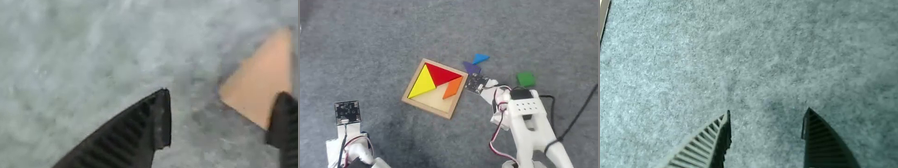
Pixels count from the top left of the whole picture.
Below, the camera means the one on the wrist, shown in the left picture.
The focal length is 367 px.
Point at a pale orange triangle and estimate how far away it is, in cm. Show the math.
Position in the image: (260, 77)
Edge pixels: (239, 112), (292, 39)
Apparent size = sqrt((292 - 239)^2 + (112 - 39)^2) = 90 px
Physical size ≈ 3.5 cm
Depth = focal length * physical size / apparent size = 367 * 3.5 / 90 = 14.3 cm
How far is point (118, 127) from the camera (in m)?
0.105
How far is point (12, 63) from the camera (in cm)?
13.0
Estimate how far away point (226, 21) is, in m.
0.132
